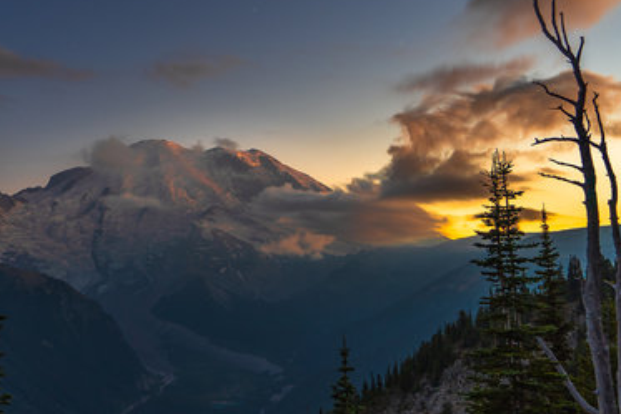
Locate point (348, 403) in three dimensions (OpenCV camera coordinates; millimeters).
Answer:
(1619, 10427, 32825)

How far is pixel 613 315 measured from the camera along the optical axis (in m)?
29.3

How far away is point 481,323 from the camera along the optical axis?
2834 cm

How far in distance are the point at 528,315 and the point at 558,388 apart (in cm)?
415

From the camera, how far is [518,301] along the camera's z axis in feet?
91.6

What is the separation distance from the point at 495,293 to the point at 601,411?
12.7 meters

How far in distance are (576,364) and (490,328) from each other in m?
9.54

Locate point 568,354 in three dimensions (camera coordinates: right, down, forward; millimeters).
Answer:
(11930, 7259, 32809)

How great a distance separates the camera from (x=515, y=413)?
27.1 metres

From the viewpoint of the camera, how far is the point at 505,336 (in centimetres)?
2797

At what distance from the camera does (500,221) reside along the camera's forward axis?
30.0 meters

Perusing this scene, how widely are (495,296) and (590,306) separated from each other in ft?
36.7

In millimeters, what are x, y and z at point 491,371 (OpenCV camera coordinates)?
(7080, 6892, 27260)

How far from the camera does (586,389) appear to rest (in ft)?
109

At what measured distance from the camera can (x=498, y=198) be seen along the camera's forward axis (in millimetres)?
30648

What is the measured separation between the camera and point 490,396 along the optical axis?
2764 centimetres
